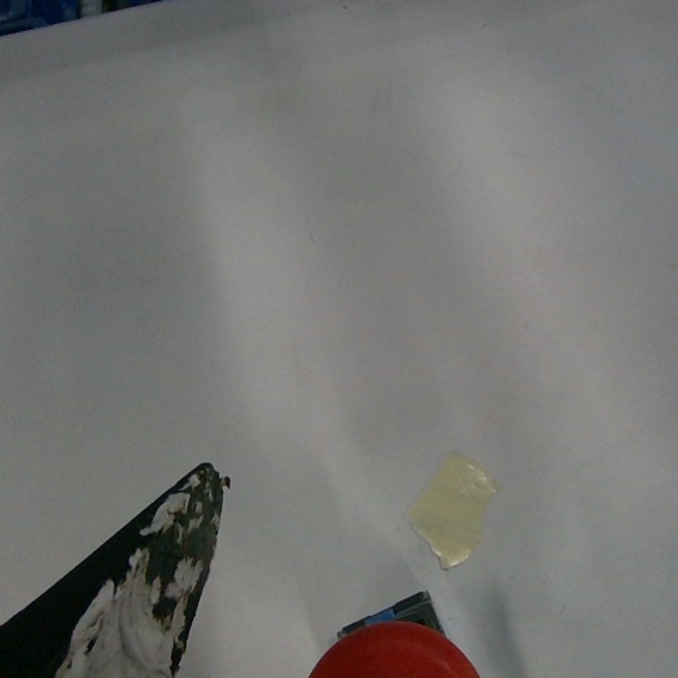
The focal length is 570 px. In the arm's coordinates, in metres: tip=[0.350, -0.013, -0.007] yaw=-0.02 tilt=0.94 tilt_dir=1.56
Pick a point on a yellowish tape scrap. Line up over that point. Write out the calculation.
Yellowish tape scrap: at (454, 509)
Where the gripper would land: (443, 534)
Error right in the picture ≈ 0.005 m
Error up in the picture ≈ 0.008 m
Picture right, in the arm's axes = (cos(yaw), sin(yaw)) = (cos(-0.02), sin(-0.02)) = (1.000, -0.020)
Picture up, in the arm's axes = (-sin(yaw), cos(yaw)) = (0.020, 1.000)
Move = error right × picture right + error up × picture up = 0.005 × (1.000, -0.020) + 0.008 × (0.020, 1.000) = (0.005, 0.008) m
Target = tip + move = (0.350, -0.013) + (0.005, 0.008) = (0.355, -0.005) m
Distance to move = √(0.005² + 0.008²) = 0.009 m
Lined up before the move (within 0.02 m)? 0.009 < 0.02, so yes
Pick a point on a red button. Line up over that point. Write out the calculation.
Red button: at (393, 649)
Where the gripper would land: (443, 534)
Error right in the picture ≈ -0.012 m
Error up in the picture ≈ -0.028 m
Picture right, in the arm's axes = (cos(yaw), sin(yaw)) = (cos(-0.02), sin(-0.02)) = (1.000, -0.020)
Picture up, in the arm's axes = (-sin(yaw), cos(yaw)) = (0.020, 1.000)
Move = error right × picture right + error up × picture up = -0.012 × (1.000, -0.020) + (-0.028) × (0.020, 1.000) = (-0.013, -0.028) m
Target = tip + move = (0.350, -0.013) + (-0.013, -0.028) = (0.337, -0.041) m
Distance to move = √((-0.013)² + (-0.028)²) = 0.031 m
Lined up before the move (within 0.02 m)? 0.031 ≥ 0.02, so no
